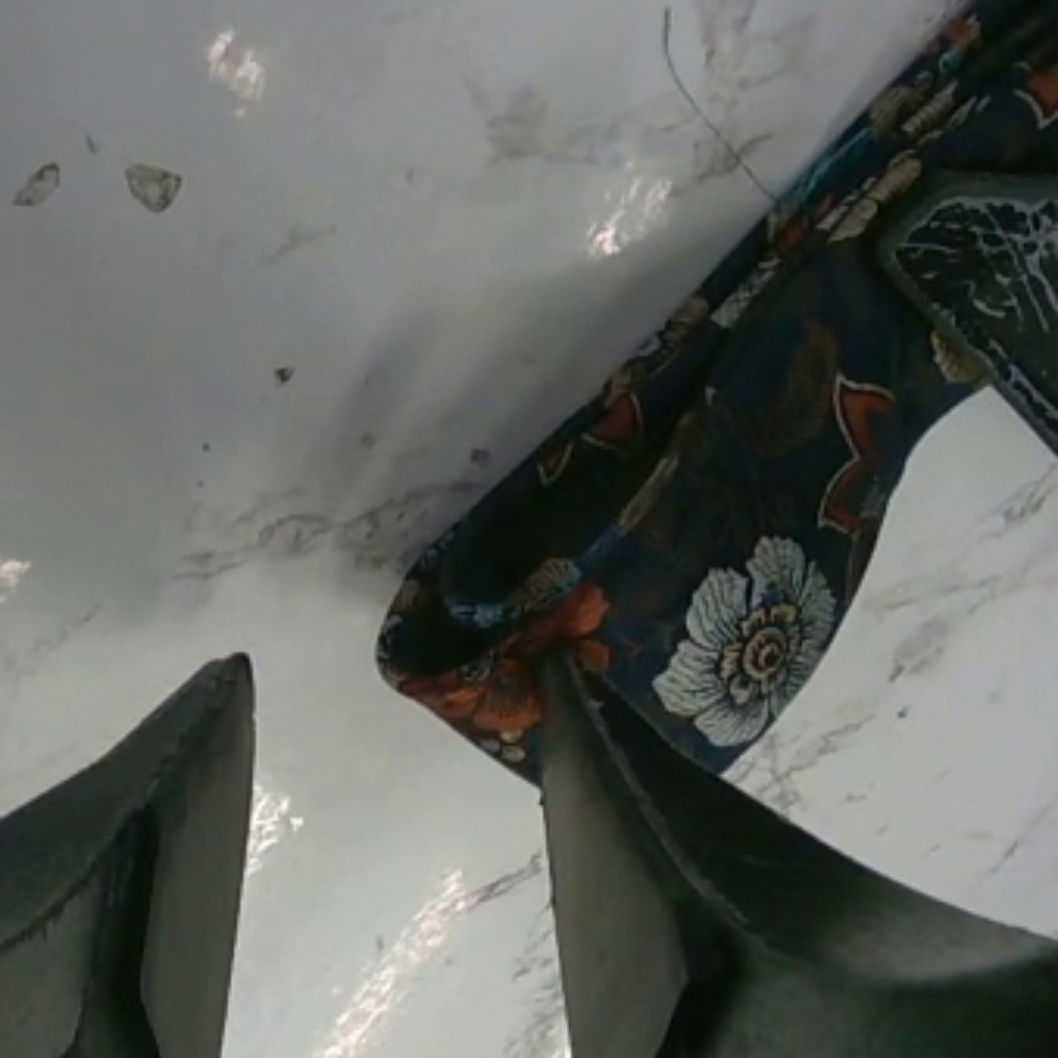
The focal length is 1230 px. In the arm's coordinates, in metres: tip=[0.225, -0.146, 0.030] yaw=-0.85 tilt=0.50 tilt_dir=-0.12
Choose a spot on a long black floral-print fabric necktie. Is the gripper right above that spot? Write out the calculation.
Long black floral-print fabric necktie: at (685, 538)
Going straight down, the gripper lands at: (387, 676)
Offset right in the image ~ 0.034 m
Offset up in the image ~ 0.018 m
Image right, in the arm's axes = (cos(yaw), sin(yaw)) = (cos(-0.85), sin(-0.85)) = (0.660, -0.751)
Image up, in the arm's axes = (-sin(yaw), cos(yaw)) = (0.751, 0.660)
Move = offset right * image right + offset up * image up = 0.034 * (0.660, -0.751) + 0.018 * (0.751, 0.660) = (0.036, -0.014) m
Target = tip + move = (0.225, -0.146) + (0.036, -0.014) = (0.261, -0.160) m
Distance to move = sqrt(0.036**2 + (-0.014)**2) = 0.039 m
Lined up (within 0.02 m)? 0.039 >= 0.02, so no
